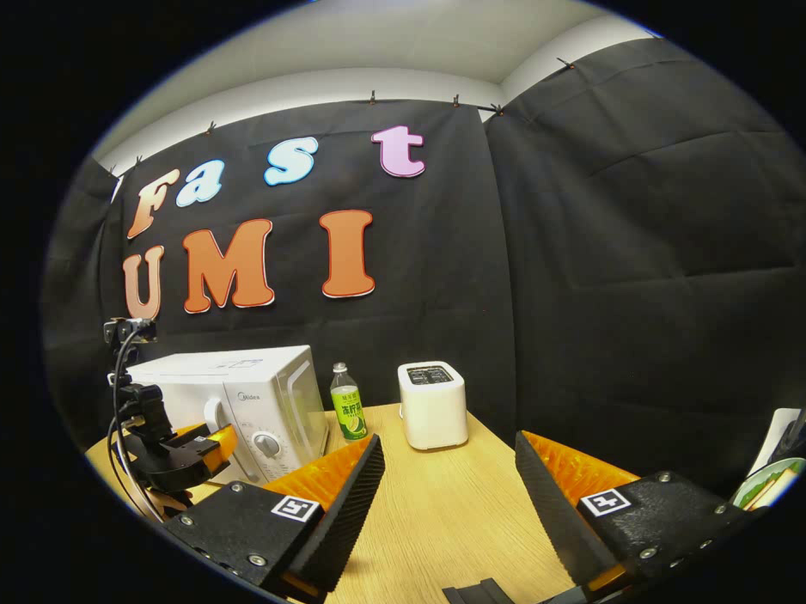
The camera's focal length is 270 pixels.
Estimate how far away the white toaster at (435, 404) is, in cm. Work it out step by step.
Actual size ≈ 12.6 cm
Edges: (401, 408), (466, 402)
Size in pixels = √((466 - 401)² + (408 - 402)²) = 65 px
Depth = focal length · actual size / size in pixels = 270 · 12.6 / 65 = 52.3 cm
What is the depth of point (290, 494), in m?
0.07
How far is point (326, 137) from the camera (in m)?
0.78
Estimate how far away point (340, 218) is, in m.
0.82
